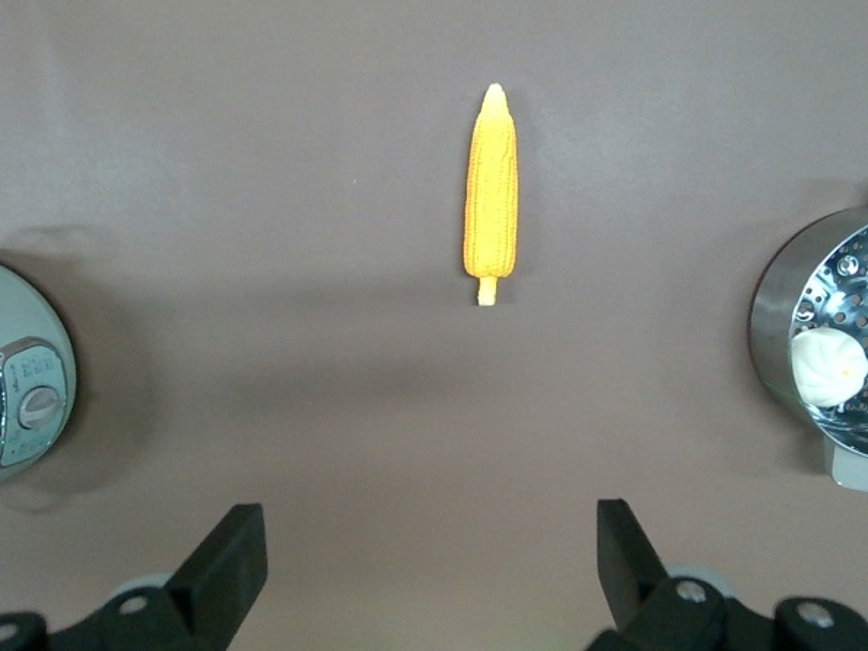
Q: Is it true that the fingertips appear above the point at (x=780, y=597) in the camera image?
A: Yes.
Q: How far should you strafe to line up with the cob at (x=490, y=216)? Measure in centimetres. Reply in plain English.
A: The left-right offset of the cob at (x=490, y=216) with respect to the end effector is 3.3 cm right.
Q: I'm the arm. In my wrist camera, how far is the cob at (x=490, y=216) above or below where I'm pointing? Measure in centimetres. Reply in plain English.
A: In the gripper frame, the cob at (x=490, y=216)'s up/down displacement from the approach line is 9.7 cm up.
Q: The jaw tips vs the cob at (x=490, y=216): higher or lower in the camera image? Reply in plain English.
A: In the camera image, the jaw tips appear lower than the cob at (x=490, y=216).
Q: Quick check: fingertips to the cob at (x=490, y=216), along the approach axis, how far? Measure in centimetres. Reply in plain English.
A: The fingertips would draw even with the cob at (x=490, y=216) after a forward move of 37.7 cm.
